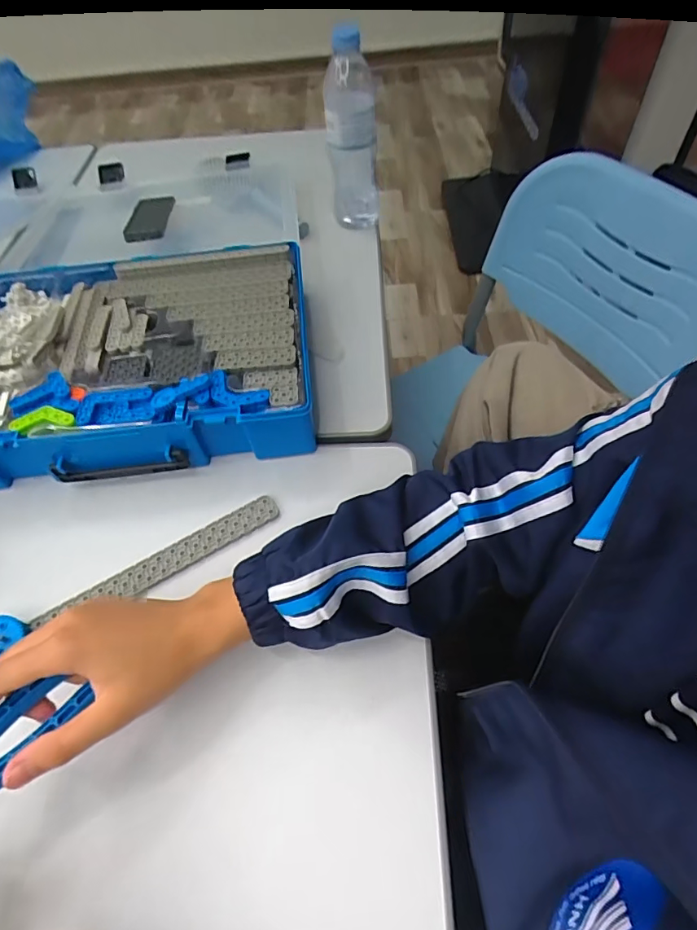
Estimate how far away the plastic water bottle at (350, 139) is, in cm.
61.0
